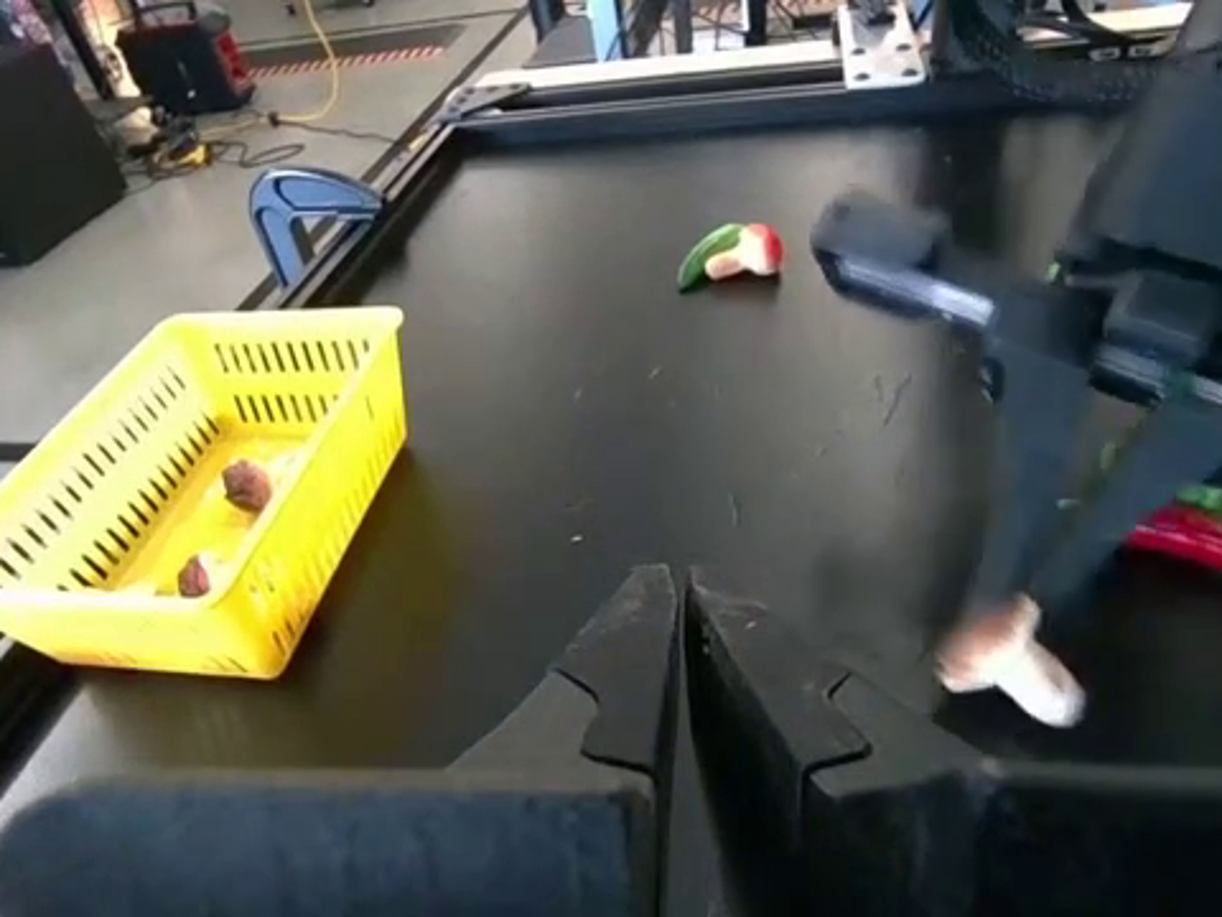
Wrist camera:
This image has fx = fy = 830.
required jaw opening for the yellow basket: 11.7 cm
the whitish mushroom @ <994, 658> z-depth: 20.7 cm
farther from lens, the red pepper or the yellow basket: the yellow basket
